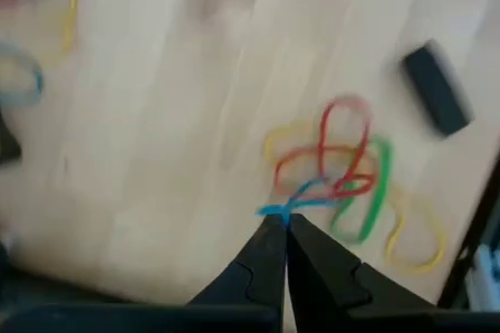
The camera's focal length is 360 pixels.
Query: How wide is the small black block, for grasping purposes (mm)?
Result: 21 millimetres.
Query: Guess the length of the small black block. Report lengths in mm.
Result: 57 millimetres.
